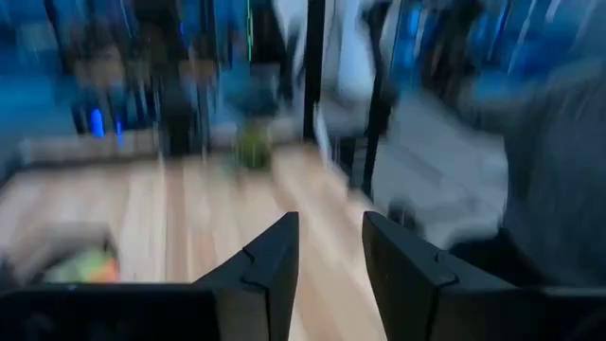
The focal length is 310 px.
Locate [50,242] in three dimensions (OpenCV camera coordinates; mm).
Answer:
(-419, 114, 500)

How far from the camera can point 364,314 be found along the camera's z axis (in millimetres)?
416

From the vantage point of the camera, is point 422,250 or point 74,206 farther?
point 74,206

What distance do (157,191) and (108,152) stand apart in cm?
23.7

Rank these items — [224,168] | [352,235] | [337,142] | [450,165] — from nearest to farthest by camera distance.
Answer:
[352,235]
[224,168]
[337,142]
[450,165]

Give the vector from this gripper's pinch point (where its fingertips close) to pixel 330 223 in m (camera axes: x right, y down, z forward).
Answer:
(0.040, 0.076, 0.481)

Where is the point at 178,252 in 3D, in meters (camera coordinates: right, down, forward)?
(-0.207, 0.129, 0.501)

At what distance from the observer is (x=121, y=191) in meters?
0.65

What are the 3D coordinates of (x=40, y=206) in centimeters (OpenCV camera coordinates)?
(-51.2, 6.3, 58.6)

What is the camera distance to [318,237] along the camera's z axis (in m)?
0.55

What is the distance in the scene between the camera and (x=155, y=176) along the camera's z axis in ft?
2.33

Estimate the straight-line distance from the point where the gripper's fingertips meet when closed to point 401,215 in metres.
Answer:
0.48

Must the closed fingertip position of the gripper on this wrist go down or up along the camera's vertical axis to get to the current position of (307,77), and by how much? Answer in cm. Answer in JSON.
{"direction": "up", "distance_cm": 27.2}

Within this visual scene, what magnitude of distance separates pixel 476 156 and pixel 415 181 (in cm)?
74.3

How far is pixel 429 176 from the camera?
103.32 inches

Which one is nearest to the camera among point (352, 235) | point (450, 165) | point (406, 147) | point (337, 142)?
point (352, 235)

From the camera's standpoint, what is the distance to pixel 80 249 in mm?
487

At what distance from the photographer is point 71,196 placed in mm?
621

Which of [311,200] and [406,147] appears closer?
[311,200]

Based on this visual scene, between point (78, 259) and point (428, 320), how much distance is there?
21.93 inches

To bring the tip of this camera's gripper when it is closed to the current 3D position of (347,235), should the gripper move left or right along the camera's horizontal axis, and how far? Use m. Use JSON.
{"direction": "right", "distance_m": 0.067}

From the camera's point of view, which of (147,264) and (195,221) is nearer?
(147,264)

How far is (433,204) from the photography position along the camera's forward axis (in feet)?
7.40

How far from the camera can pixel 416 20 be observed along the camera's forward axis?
3106mm

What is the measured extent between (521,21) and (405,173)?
2.19m

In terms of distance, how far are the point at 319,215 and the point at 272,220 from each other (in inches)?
3.73

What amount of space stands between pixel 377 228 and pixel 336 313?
369 millimetres
